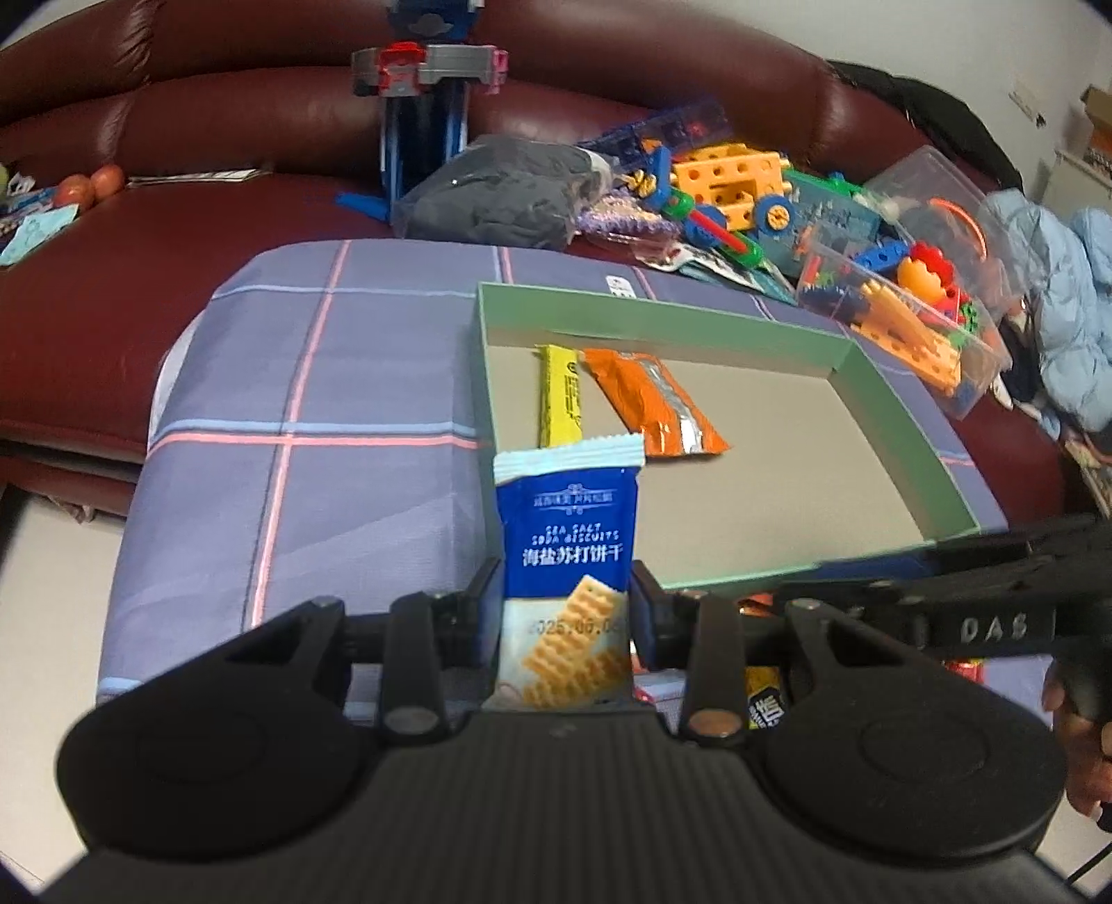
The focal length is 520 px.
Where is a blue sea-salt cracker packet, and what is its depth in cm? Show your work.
Pixel: (565, 500)
Endpoints: (567, 445), (580, 579)
Size in the image = √((580 - 567)² + (579 - 445)²) = 135 px
Actual size ≈ 3.8 cm
Distance from the camera = focal length × actual size / size in the image = 520 × 3.8 / 135 = 14.6 cm
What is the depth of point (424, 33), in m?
0.50
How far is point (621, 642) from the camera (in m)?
0.13
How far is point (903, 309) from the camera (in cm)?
65.8
